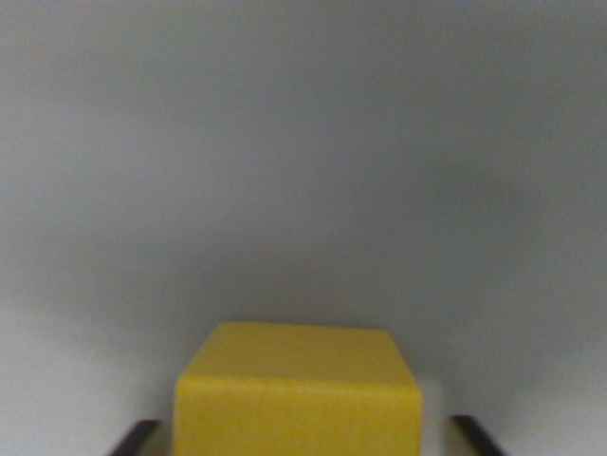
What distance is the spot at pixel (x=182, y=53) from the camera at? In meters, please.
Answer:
0.14
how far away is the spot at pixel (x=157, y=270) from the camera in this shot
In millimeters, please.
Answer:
143
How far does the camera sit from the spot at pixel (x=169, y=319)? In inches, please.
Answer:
6
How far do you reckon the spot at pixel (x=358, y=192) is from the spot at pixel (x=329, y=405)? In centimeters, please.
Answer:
6
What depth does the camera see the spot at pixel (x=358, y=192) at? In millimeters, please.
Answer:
141
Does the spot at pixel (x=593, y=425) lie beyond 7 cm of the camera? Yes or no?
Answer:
yes
